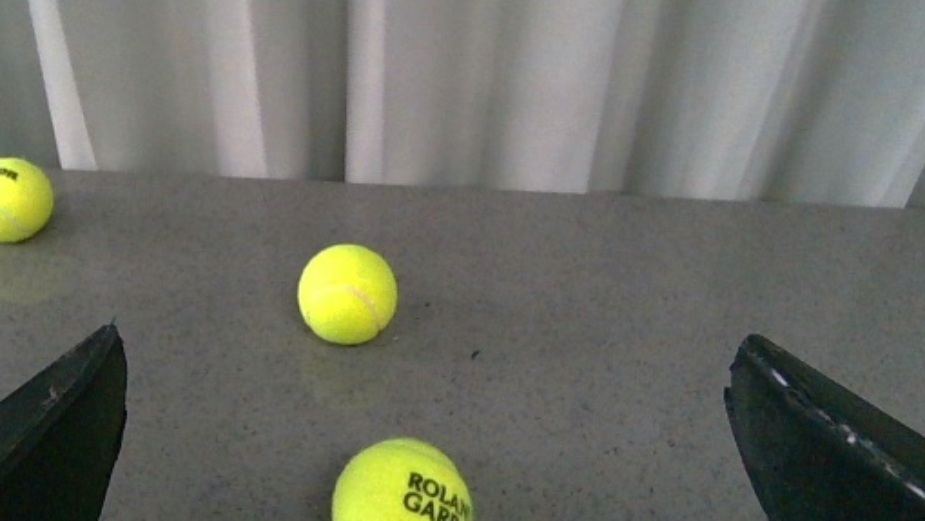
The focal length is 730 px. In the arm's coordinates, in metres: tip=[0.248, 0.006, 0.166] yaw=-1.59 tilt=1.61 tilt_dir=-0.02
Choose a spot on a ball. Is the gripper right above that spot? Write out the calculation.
Ball: pixel (401, 505)
Spot straight below the gripper: below the picture
Gap right in the picture ≈ 0.009 m
Gap up in the picture ≈ 0.142 m
Picture right, in the arm's axes = (cos(yaw), sin(yaw)) = (cos(-1.59), sin(-1.59)) = (-0.019, -1.000)
Picture up, in the arm's axes = (-sin(yaw), cos(yaw)) = (1.000, -0.019)
Move = gap right × picture right + gap up × picture up = 0.009 × (-0.019, -1.000) + 0.142 × (1.000, -0.019) = (0.142, -0.012) m
Target = tip + move = (0.248, 0.006) + (0.142, -0.012) = (0.390, -0.006) m
Length of the move = √(0.142² + (-0.012)²) = 0.143 m
Lined up (within 0.02 m)? 0.143 ≥ 0.02, so no
